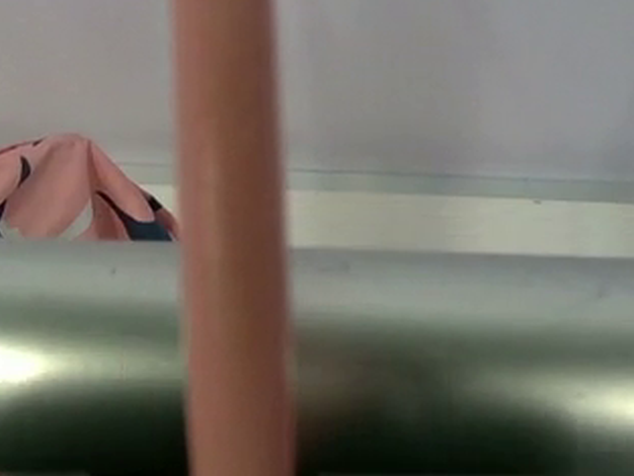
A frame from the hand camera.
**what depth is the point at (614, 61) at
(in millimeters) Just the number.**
526

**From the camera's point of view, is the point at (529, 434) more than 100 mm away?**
no

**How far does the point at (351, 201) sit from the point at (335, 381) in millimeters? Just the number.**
589

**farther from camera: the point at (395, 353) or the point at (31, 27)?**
point at (31, 27)

